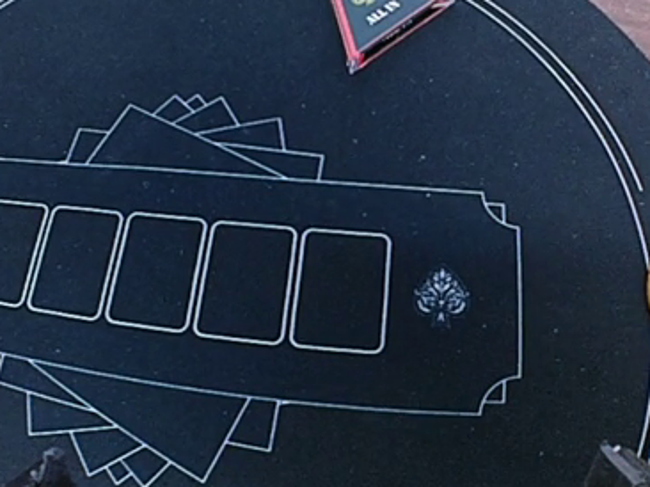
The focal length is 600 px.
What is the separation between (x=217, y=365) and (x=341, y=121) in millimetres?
111

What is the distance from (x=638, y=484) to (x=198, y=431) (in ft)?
0.51

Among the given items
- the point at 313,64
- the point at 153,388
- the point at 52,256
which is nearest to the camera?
the point at 153,388

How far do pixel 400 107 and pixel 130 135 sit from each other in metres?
0.12

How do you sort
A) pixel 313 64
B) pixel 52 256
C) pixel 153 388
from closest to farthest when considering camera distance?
pixel 153 388, pixel 52 256, pixel 313 64

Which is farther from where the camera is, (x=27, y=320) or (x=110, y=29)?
(x=110, y=29)

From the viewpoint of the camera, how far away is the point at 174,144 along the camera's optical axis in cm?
24.6

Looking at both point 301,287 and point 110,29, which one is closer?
point 301,287

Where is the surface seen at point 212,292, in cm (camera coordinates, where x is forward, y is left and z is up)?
(22.1, 4.2, -1.8)

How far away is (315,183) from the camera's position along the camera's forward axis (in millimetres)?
237

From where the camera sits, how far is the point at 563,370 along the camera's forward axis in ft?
0.67

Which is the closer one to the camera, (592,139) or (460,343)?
(460,343)

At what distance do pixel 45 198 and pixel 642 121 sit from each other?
0.870ft

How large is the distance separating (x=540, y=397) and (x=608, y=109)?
13.2 centimetres

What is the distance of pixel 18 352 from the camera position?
21.3cm

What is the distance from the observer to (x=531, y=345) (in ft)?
0.68

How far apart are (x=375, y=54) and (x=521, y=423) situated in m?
0.17

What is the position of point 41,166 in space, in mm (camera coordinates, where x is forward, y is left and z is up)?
(245, 125, 32)

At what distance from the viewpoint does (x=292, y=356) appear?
211 millimetres

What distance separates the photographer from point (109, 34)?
27.2 cm

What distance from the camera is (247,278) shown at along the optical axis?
0.732ft

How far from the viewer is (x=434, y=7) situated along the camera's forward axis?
0.26 metres

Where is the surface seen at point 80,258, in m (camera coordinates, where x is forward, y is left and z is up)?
(0.228, 0.097, -0.007)
